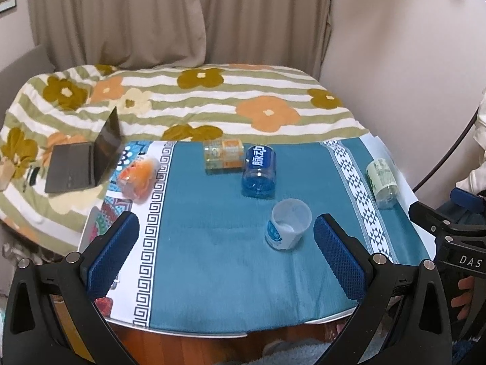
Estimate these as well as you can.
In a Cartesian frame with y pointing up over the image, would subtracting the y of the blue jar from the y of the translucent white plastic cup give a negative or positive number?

Negative.

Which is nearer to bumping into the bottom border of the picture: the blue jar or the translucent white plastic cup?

The translucent white plastic cup.

